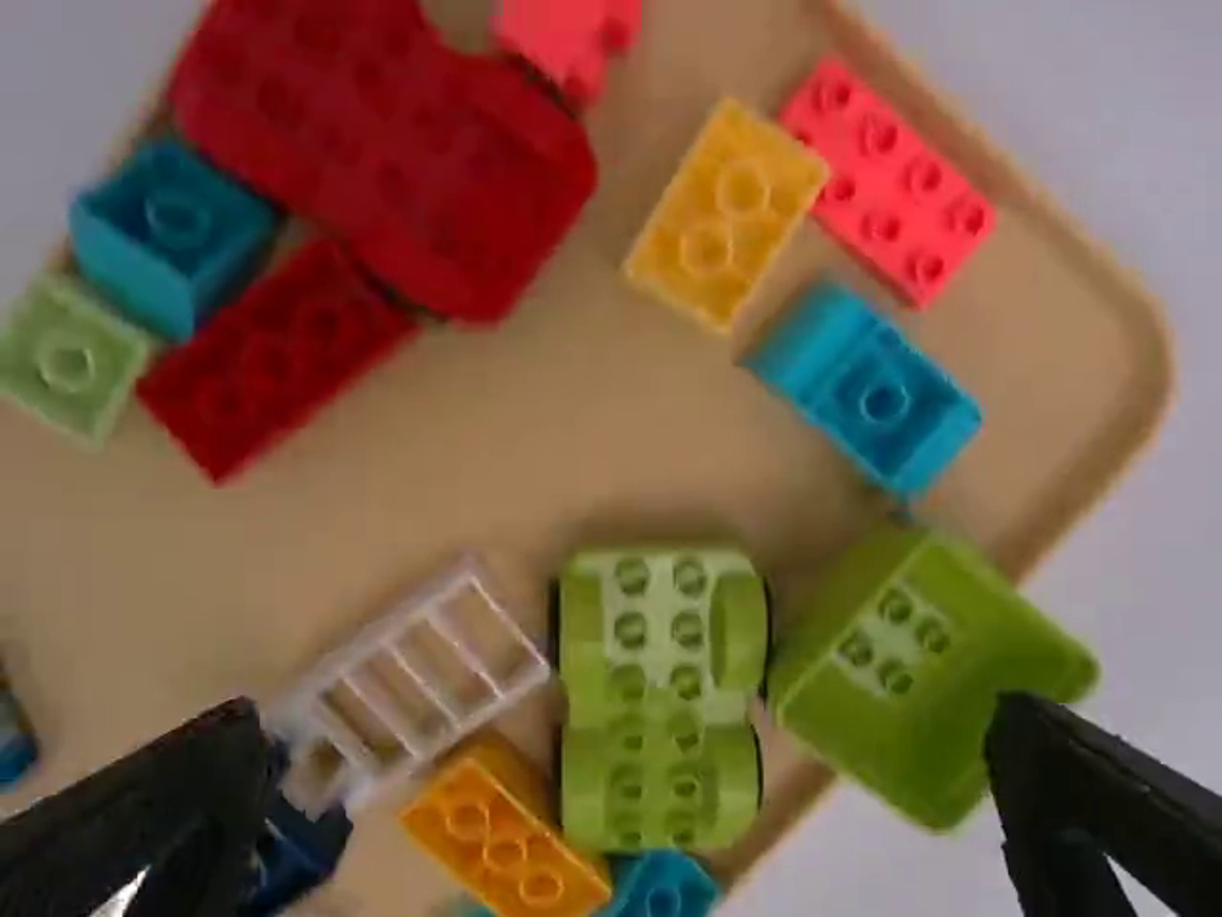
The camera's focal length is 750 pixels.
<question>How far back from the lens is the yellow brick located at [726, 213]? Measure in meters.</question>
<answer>around 0.186 meters</answer>
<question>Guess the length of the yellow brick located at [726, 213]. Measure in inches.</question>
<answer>around 2.0 inches</answer>
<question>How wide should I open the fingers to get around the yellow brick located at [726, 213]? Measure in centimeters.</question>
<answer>around 3.2 centimeters</answer>
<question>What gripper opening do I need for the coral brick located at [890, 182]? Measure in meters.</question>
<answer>around 0.034 meters</answer>
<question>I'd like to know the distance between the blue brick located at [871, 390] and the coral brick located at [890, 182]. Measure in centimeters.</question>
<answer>around 5.6 centimeters</answer>
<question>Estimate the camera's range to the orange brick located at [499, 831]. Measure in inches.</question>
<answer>around 8.6 inches</answer>
